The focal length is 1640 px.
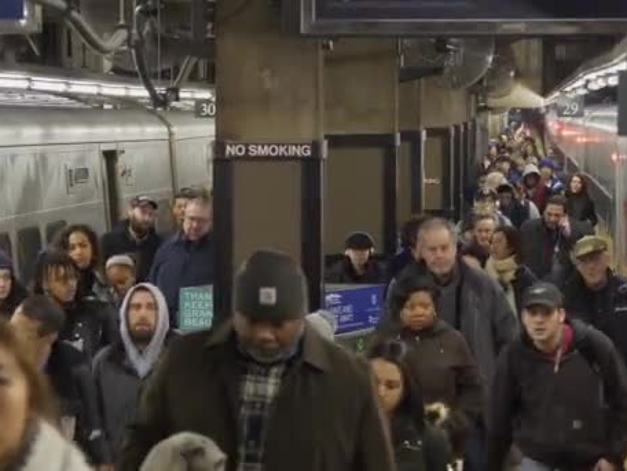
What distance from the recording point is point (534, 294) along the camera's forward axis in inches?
251

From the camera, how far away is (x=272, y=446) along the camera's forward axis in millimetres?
4074

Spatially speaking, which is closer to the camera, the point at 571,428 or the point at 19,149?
the point at 571,428

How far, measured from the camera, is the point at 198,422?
162 inches

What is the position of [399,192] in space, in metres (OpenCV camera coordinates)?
(1.02, -0.51, 19.45)

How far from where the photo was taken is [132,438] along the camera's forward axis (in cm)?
424

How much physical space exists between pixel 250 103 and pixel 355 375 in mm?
5575

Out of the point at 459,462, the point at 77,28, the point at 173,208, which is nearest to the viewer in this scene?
the point at 459,462

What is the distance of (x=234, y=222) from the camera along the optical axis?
9.70 meters

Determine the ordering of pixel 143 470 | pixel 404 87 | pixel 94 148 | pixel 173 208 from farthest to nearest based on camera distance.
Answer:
pixel 404 87 > pixel 94 148 > pixel 173 208 > pixel 143 470

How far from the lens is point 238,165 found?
31.4ft

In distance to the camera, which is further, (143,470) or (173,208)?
(173,208)

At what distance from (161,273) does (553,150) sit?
46.5 meters

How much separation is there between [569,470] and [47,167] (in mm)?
7182

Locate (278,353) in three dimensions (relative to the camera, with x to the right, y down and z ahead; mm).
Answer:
(-87, 291, 4055)

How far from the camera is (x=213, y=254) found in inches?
381

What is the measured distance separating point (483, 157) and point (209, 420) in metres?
38.8

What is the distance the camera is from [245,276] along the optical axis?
13.4 feet

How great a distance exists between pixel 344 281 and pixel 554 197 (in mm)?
2910

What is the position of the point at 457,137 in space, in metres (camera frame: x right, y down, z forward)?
(2.62, -1.79, 29.91)

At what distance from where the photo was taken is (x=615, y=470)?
21.6 ft

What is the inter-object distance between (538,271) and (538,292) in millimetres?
5824

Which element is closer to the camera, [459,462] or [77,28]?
[459,462]
